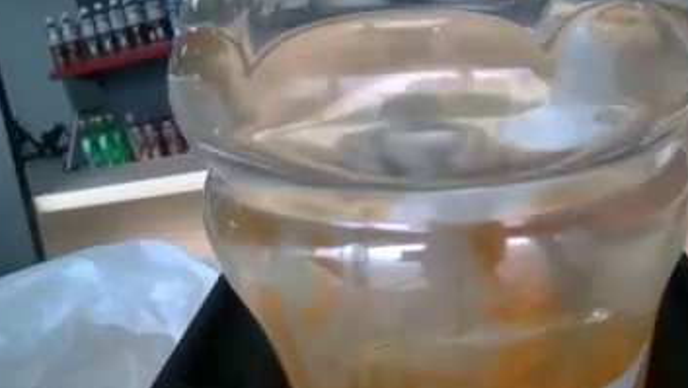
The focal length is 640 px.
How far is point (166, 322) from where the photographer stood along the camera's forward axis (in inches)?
17.79

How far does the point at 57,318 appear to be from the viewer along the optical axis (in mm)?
419

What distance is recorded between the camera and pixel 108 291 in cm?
43.5

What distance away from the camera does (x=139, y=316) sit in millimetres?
450

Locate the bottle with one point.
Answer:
(445,205)

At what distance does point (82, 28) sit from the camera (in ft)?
6.461

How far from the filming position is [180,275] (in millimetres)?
445
